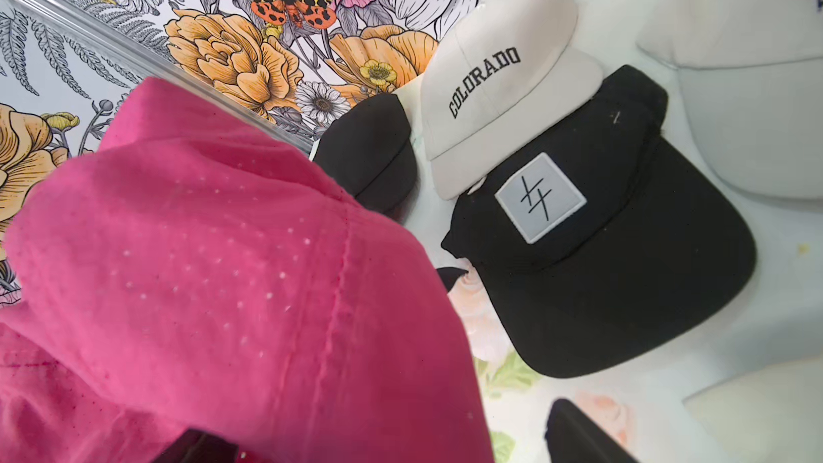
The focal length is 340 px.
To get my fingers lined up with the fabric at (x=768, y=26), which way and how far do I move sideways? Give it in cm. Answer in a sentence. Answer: The lateral offset of the fabric at (x=768, y=26) from the gripper fingertips is 23 centimetres right.
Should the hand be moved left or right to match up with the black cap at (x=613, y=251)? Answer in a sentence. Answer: Horizontally, the black cap at (x=613, y=251) is offset from the gripper to the right.
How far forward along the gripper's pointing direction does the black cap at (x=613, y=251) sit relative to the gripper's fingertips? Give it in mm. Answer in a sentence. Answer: The forward distance from the fingertips along the gripper's axis to the black cap at (x=613, y=251) is 134 millimetres.
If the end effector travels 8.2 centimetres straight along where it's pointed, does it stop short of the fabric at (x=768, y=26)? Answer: yep
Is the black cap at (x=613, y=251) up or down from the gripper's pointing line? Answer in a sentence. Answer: In the gripper frame, pointing straight at the black cap at (x=613, y=251) requires the gripper to move down.
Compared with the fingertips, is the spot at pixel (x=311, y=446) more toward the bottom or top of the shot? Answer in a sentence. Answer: The spot at pixel (x=311, y=446) is closer to the bottom edge than the fingertips.
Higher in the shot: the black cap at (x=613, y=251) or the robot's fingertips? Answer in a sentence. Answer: The black cap at (x=613, y=251) is higher in the shot.
